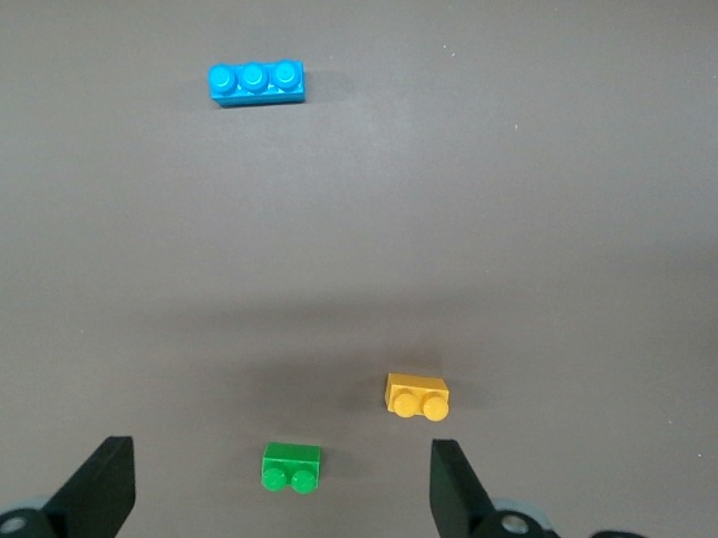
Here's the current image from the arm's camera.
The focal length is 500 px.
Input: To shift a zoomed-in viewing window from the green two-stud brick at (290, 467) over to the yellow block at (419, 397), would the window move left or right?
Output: right
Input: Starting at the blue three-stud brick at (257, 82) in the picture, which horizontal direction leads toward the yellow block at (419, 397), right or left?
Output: right
